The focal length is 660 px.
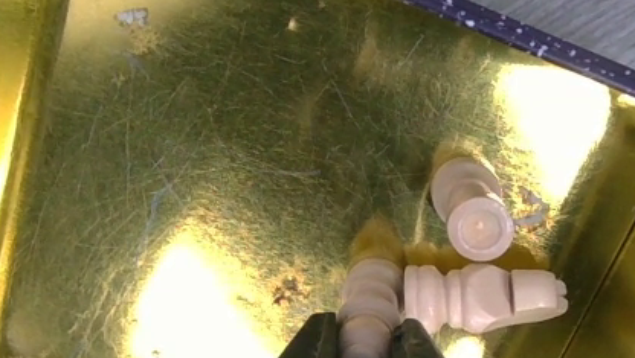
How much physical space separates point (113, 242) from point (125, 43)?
5.1 centimetres

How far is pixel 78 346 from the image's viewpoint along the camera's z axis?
18.5 centimetres

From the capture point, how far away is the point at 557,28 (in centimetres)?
15.2

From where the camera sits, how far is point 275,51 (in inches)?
6.22

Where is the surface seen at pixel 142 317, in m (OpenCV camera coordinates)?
(-0.047, 0.038, 0.180)

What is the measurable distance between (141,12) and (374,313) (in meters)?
0.09

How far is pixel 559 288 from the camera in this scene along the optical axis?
0.15 m

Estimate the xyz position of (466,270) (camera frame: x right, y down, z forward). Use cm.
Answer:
(3.5, 2.1, 15.1)

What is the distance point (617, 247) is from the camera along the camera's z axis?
15.7 centimetres

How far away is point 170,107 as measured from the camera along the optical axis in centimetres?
16.4

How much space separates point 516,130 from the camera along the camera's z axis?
156 millimetres

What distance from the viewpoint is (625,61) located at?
0.497ft

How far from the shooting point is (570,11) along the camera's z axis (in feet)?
0.49

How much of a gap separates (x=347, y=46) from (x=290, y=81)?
0.051 ft

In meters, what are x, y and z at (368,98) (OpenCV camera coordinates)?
(0.012, -0.019, 0.158)

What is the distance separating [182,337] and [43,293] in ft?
0.13

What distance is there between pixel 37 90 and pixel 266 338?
3.30 inches

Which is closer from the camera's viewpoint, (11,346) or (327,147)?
(327,147)

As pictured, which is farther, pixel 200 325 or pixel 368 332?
pixel 200 325

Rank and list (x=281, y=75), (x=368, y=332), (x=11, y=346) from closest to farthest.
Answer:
(x=368, y=332) → (x=281, y=75) → (x=11, y=346)

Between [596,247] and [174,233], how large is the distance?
107 mm

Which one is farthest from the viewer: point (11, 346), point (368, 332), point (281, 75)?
point (11, 346)
